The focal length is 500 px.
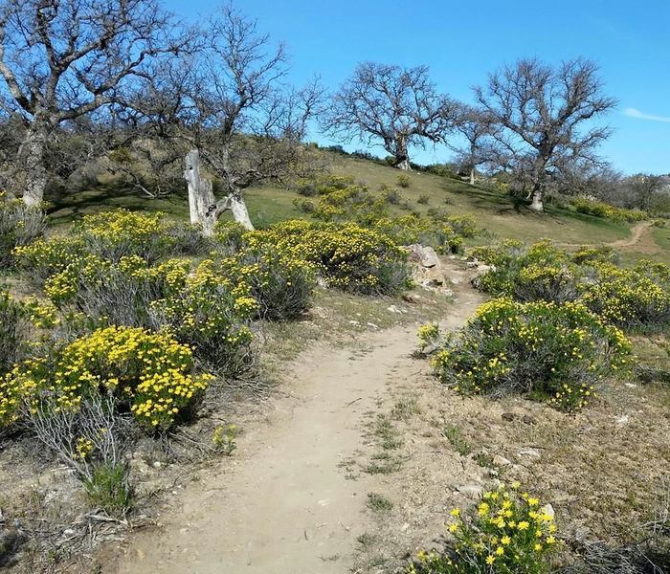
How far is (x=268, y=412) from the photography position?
5.79 m

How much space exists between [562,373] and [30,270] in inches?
352

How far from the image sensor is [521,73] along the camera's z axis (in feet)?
117

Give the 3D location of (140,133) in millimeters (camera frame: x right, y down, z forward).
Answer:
(-7696, -6070, 19719)

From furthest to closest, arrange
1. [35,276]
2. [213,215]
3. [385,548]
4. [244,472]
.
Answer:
[213,215], [35,276], [244,472], [385,548]

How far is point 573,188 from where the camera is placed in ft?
111

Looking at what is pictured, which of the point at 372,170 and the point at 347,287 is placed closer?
the point at 347,287

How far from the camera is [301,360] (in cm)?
764

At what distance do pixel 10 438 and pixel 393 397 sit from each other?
4173 millimetres

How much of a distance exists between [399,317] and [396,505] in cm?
699

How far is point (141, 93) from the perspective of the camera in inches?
745

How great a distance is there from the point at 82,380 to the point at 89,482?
1053 mm

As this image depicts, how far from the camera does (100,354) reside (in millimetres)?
4613

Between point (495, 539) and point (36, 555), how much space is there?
298 cm

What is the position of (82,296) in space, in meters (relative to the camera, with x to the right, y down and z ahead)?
(-3.32, 0.12, 6.57)

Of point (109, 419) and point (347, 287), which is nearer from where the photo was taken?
point (109, 419)

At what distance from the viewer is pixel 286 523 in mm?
3875

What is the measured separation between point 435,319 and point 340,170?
2569 centimetres

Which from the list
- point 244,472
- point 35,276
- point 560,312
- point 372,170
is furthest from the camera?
point 372,170

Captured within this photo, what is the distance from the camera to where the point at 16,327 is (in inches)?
229

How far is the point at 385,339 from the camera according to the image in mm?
9391

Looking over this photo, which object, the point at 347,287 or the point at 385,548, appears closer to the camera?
the point at 385,548

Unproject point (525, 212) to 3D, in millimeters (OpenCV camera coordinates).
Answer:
(12913, -5016, 33750)
